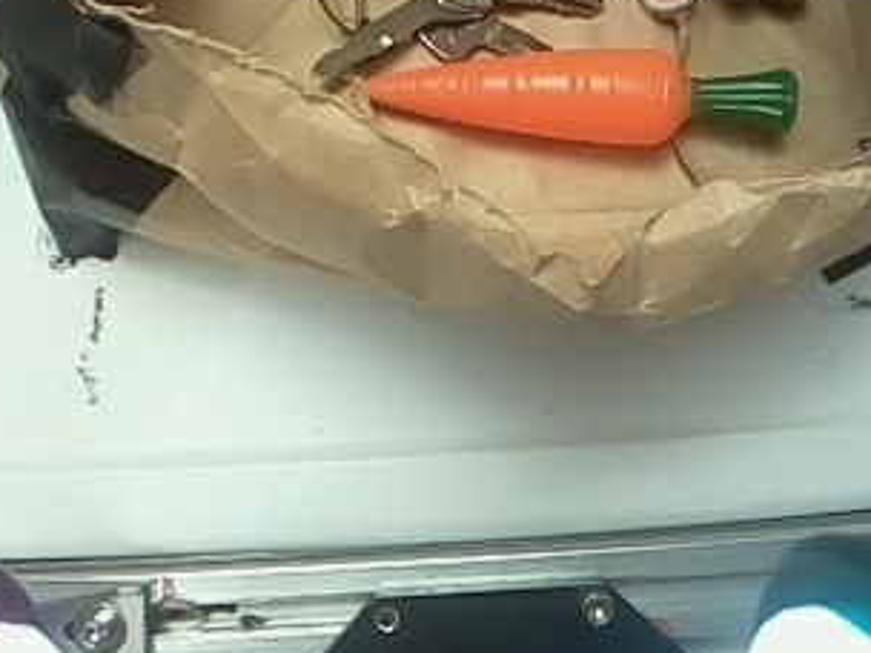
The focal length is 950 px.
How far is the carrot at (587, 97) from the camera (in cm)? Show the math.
Actual span ~ 12.8 cm
Edges: (368, 97), (795, 97)
Span in pixels = 795 - 368 = 427 px
Depth = focal length * actual span / span in pixels = 950 * 12.8 / 427 = 28.5 cm
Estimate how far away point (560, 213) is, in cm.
29.1
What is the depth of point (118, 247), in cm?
29.3
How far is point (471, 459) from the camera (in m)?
0.28
